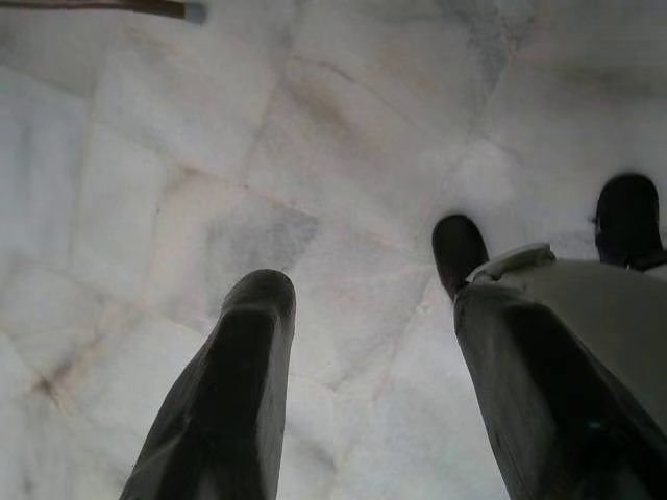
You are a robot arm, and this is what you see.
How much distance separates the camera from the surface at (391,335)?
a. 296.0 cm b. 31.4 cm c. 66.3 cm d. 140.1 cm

c

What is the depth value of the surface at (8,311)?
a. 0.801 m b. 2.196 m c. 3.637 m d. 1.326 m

a

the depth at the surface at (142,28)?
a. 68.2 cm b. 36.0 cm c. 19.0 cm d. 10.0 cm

a

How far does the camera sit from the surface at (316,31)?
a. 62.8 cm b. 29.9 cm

a

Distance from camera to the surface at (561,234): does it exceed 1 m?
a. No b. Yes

a

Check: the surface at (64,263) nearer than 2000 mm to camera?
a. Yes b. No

a

